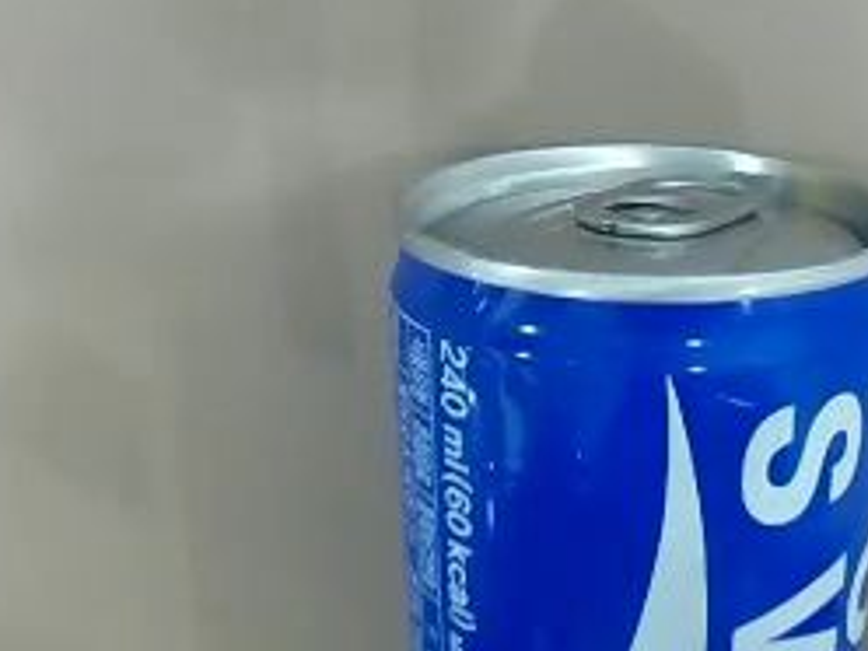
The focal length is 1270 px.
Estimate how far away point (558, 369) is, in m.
0.105
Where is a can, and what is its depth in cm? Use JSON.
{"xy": [642, 327], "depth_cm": 10.3}
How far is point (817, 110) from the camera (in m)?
0.143
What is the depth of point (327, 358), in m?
0.160
